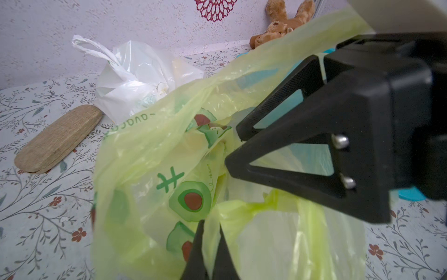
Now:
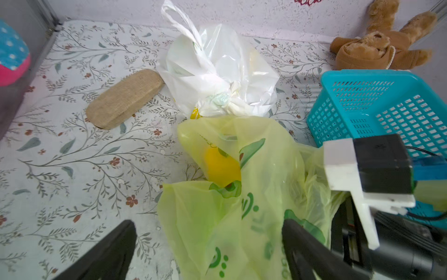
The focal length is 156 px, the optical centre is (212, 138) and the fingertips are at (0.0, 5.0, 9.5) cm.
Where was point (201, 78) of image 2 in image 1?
[123, 87]
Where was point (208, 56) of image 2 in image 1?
[126, 69]
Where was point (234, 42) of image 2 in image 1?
[150, 53]
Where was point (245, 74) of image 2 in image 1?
[169, 76]
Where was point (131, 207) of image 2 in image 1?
[79, 241]
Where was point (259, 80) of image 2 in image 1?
[188, 79]
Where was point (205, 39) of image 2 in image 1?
[120, 56]
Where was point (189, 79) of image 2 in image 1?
[113, 93]
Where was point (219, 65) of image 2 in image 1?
[139, 73]
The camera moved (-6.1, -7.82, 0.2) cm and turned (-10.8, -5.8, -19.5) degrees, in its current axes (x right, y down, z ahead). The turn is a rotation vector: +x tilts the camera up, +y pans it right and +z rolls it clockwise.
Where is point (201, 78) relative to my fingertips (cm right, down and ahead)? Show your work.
Same point in image 1: (123, 87)
Lens distortion: small
With the camera's turn undone = (123, 87) rotated by (10.8, 5.8, 19.5) degrees = (163, 29)
Parallax in y = 29 - 78 = -49 px
Pixels from centre = 29 - 138 = -109 px
Depth = (focal length * move down - pixels from centre * move ahead) / parallax = (156 * (-7.82) - (-109) * 0.2) / (-49) = (-1219.92 - (-21.8)) / (-49) = -1198.12 / (-49) = 24.5 cm
Right of the camera ≈ -1.8 cm
Down from the camera ≈ -8.8 cm
Offset = (right, down, depth) - fingertips = (-1.8, -8.8, 24.5) - (0.0, 5.0, 9.5) = (-1.8, -13.8, 15.0) cm
Between the fingers? no
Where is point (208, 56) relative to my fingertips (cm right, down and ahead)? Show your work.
Same point in image 1: (126, 69)
Lens distortion: small
With the camera's turn undone = (126, 69) rotated by (10.8, 5.8, 19.5) degrees = (171, 9)
Parallax in y = 9 - 56 = -47 px
Pixels from centre = 9 - 138 = -129 px
Depth = (focal length * move down - pixels from centre * move ahead) / parallax = (156 * (-7.82) - (-129) * 0.2) / (-47) = (-1219.92 - (-25.8)) / (-47) = -1194.12 / (-47) = 25.4 cm
Right of the camera ≈ -0.8 cm
Down from the camera ≈ -12.5 cm
Offset = (right, down, depth) - fingertips = (-0.8, -12.5, 25.4) - (0.0, 5.0, 9.5) = (-0.8, -17.5, 15.9) cm
Between the fingers? no
